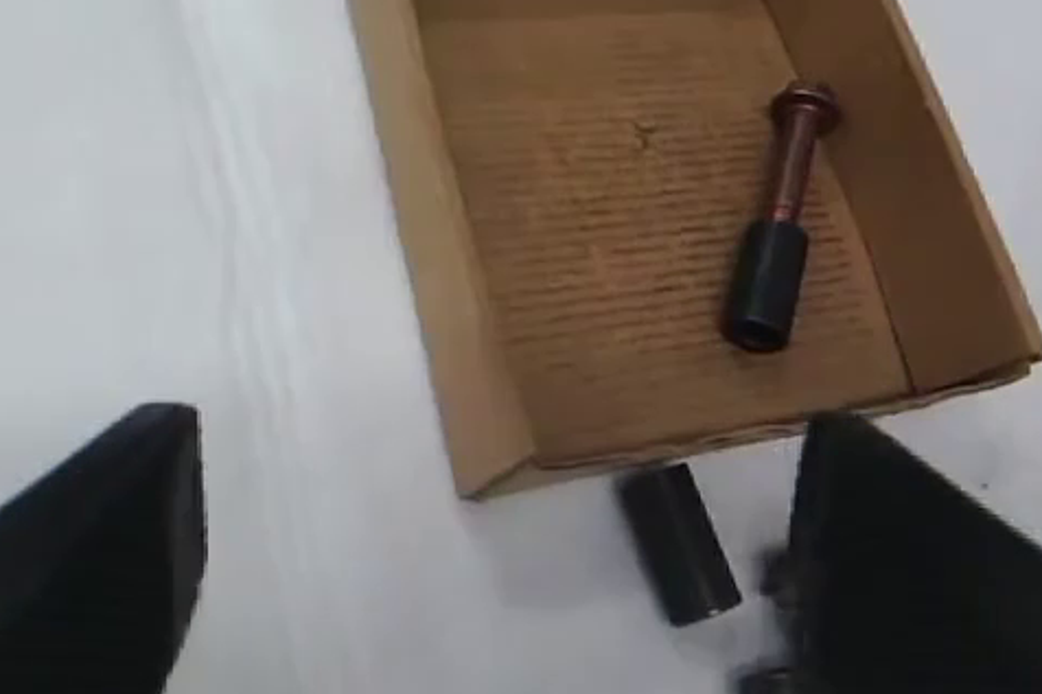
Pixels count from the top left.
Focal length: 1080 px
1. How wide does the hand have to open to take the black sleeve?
roughly 18 millimetres
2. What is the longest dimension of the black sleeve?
roughly 37 millimetres
